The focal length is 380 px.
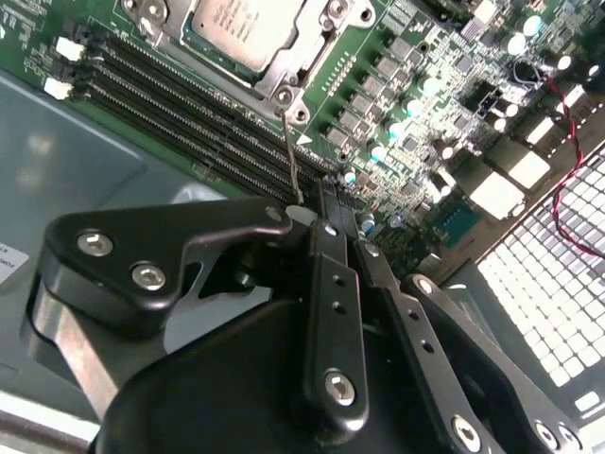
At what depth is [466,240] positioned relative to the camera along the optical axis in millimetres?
212

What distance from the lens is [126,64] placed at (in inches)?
7.26

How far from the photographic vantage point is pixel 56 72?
17.3 centimetres

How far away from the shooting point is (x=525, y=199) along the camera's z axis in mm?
186

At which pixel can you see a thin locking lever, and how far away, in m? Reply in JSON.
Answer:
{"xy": [291, 152], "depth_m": 0.197}

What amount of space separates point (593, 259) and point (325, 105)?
0.14 meters

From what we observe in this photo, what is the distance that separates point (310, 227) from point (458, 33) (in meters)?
0.12

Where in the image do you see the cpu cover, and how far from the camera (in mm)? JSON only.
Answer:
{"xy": [285, 71], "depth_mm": 180}

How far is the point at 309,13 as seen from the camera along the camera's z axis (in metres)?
0.17

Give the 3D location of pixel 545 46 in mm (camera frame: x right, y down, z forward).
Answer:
(119, -86, 179)

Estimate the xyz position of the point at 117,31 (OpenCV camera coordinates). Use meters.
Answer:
(-0.089, -0.094, 0.179)

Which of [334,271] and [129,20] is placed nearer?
[334,271]

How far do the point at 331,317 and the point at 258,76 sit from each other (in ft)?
0.47

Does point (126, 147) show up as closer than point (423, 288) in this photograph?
No

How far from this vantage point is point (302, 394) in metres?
0.06

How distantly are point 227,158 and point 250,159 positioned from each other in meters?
0.01

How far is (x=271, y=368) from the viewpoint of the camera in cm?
7.0

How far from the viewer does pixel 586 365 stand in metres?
0.13

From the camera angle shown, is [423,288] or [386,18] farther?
[386,18]
